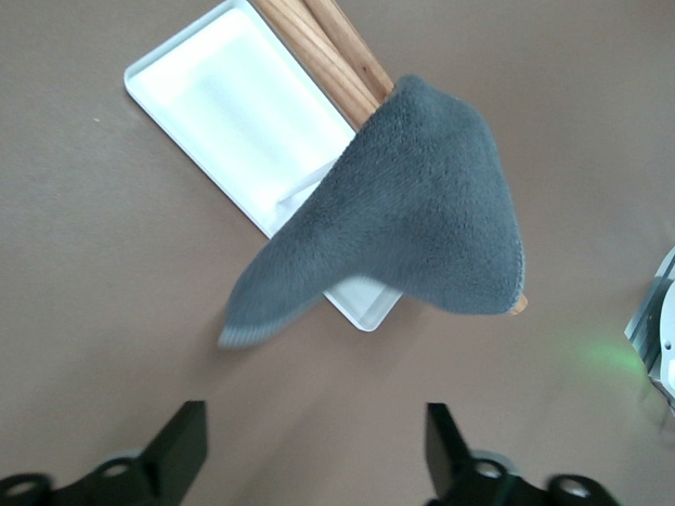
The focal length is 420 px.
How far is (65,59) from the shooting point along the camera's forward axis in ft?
0.807

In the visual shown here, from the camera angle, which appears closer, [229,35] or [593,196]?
[229,35]

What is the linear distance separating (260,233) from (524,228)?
26.9 cm

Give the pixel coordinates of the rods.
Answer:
(330,41)

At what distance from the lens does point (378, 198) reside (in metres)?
0.190

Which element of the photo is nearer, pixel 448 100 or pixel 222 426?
pixel 448 100

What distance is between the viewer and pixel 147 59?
0.264m

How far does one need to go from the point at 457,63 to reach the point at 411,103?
0.804ft

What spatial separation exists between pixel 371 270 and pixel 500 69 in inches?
11.87

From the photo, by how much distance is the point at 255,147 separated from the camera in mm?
293

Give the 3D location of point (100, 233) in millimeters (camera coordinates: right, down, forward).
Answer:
(-140, -11, 248)

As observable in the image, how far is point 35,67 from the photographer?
239mm

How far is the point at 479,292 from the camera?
21.4 cm

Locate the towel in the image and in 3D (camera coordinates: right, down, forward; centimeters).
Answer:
[429, 230], at (4.4, -1.1, 19.8)

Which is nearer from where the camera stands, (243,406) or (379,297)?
(243,406)

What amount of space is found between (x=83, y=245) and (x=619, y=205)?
545mm

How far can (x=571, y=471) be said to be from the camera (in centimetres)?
42.9

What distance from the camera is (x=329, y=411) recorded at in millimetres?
307

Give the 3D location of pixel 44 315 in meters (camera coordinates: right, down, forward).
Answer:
(-0.162, 0.035, 0.233)
